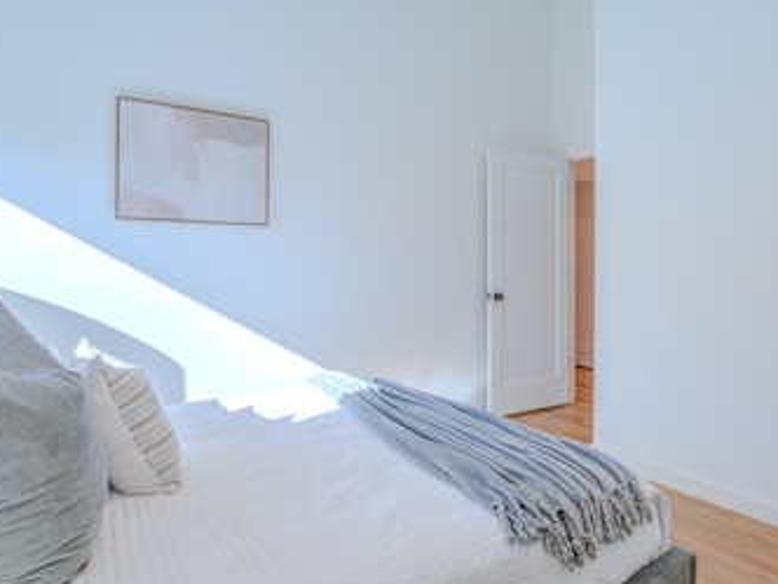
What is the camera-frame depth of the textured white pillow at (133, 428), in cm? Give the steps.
Edge pixels: (88, 344), (135, 495)
Physical size across the view: about 40.5 cm
Apparent size = sqrt((135 - 88)^2 + (495 - 344)^2) = 158 px
Focal length: about 590 px
Depth = focal length * physical size / apparent size = 590 * 40.5 / 158 = 151.2 cm
